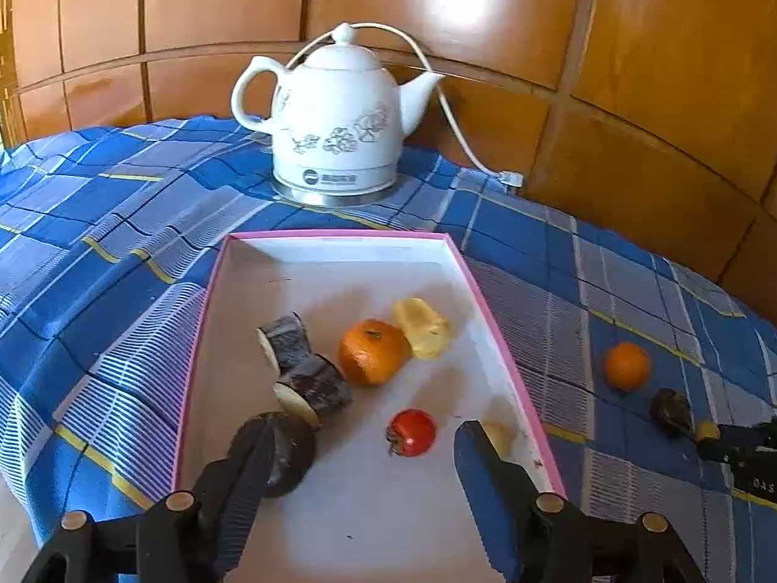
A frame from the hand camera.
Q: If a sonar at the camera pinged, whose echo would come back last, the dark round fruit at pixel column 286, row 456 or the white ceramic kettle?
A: the white ceramic kettle
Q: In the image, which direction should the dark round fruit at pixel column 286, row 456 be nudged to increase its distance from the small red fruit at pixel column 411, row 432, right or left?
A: left
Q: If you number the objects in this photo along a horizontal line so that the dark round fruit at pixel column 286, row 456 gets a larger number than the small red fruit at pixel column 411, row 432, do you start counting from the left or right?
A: right
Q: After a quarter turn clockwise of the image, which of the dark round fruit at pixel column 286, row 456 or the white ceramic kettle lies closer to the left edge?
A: the dark round fruit
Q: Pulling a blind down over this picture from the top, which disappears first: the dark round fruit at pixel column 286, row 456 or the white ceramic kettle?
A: the white ceramic kettle
